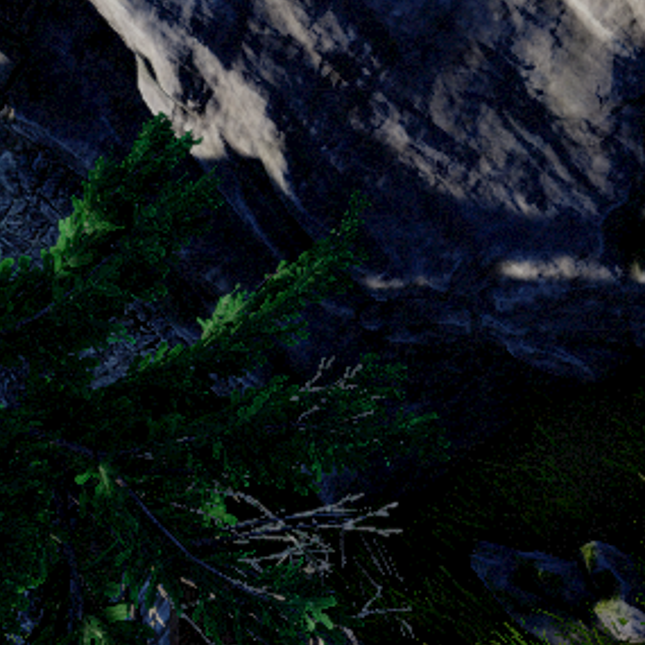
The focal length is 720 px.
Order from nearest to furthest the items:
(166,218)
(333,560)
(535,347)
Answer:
(166,218) < (535,347) < (333,560)

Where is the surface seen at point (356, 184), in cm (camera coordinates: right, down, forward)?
(29, -135, 703)

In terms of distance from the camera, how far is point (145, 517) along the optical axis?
4.62 meters

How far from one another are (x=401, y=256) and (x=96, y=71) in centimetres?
478

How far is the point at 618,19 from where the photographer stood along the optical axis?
6.17 m

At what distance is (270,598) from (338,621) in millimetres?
344

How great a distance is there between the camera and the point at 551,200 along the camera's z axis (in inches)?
261

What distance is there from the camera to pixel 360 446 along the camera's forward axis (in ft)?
12.4

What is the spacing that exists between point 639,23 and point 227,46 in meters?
3.59

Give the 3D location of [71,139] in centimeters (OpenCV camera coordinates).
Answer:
(-333, -242, 905)

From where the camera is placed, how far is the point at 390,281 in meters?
7.21

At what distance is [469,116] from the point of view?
6651mm

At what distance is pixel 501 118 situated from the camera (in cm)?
660

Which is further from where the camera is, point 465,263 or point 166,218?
point 465,263

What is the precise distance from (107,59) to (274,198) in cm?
332

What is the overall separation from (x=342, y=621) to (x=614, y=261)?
172 inches

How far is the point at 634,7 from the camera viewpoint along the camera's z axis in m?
6.09

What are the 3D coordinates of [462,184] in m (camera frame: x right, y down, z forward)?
(1.24, -1.29, 6.78)

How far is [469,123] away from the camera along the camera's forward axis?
6.66m

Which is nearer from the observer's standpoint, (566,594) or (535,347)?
(566,594)

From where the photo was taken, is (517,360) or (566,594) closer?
(566,594)

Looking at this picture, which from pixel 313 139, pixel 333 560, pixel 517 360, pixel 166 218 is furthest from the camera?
pixel 333 560

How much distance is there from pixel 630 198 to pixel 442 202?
1546 millimetres
